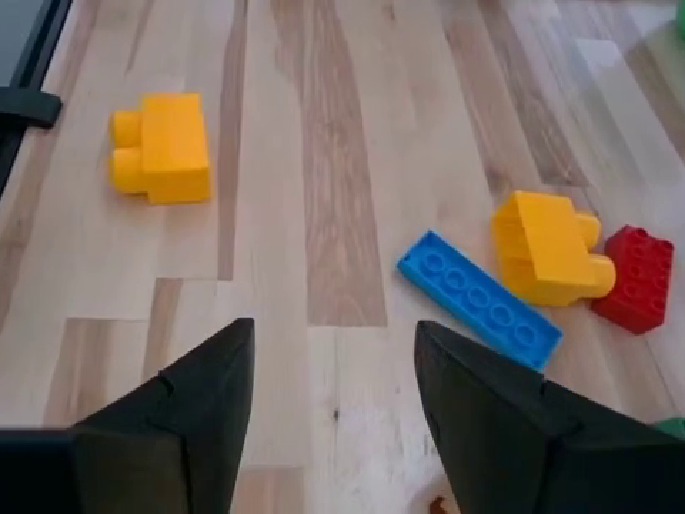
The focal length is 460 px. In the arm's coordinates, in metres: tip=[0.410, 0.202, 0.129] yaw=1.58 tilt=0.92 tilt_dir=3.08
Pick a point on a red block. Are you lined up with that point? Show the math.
Red block: pixel (632, 306)
Spot straight below the gripper: (286, 444)
Offset right in the image: about 0.204 m
Offset up in the image: about 0.078 m
Image right, in the arm's axes = (cos(yaw), sin(yaw)) = (cos(1.58), sin(1.58)) = (-0.009, 1.000)
Image up, in the arm's axes = (-sin(yaw), cos(yaw)) = (-1.000, -0.009)
Move = offset right * image right + offset up * image up = 0.204 * (-0.009, 1.000) + 0.078 * (-1.000, -0.009) = (-0.080, 0.203) m
Goal = tip + move = (0.410, 0.202) + (-0.080, 0.203) = (0.330, 0.405) m
Distance to move = sqrt((-0.080)^2 + 0.203^2) = 0.218 m
Lined up (within 0.02 m)? 0.218 >= 0.02, so no
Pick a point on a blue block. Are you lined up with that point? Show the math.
Blue block: pixel (515, 330)
Spot straight below the gripper: (286, 444)
Offset right in the image: about 0.130 m
Offset up in the image: about 0.063 m
Image right, in the arm's axes = (cos(yaw), sin(yaw)) = (cos(1.58), sin(1.58)) = (-0.009, 1.000)
Image up, in the arm's axes = (-sin(yaw), cos(yaw)) = (-1.000, -0.009)
Move = offset right * image right + offset up * image up = 0.130 * (-0.009, 1.000) + 0.063 * (-1.000, -0.009) = (-0.064, 0.129) m
Goal = tip + move = (0.410, 0.202) + (-0.064, 0.129) = (0.346, 0.331) m
Distance to move = sqrt((-0.064)^2 + 0.129^2) = 0.144 m
Lined up (within 0.02 m)? 0.144 >= 0.02, so no
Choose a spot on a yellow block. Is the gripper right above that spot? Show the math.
Yellow block: pixel (554, 276)
Spot straight below the gripper: (286, 444)
Offset right in the image: about 0.150 m
Offset up in the image: about 0.089 m
Image right, in the arm's axes = (cos(yaw), sin(yaw)) = (cos(1.58), sin(1.58)) = (-0.009, 1.000)
Image up, in the arm's axes = (-sin(yaw), cos(yaw)) = (-1.000, -0.009)
Move = offset right * image right + offset up * image up = 0.150 * (-0.009, 1.000) + 0.089 * (-1.000, -0.009) = (-0.090, 0.149) m
Goal = tip + move = (0.410, 0.202) + (-0.090, 0.149) = (0.320, 0.351) m
Distance to move = sqrt((-0.090)^2 + 0.149^2) = 0.174 m
Lined up (within 0.02 m)? 0.174 >= 0.02, so no
